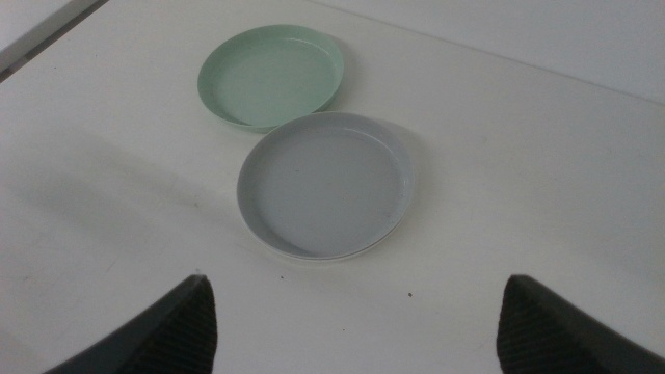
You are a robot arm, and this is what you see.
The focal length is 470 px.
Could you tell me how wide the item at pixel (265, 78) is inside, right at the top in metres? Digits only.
0.16
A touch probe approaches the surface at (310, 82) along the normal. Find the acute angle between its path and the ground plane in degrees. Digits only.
89
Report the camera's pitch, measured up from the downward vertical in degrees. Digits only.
34
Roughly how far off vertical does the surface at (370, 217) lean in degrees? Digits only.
89
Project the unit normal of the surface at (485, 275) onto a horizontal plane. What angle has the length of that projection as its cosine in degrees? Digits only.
90
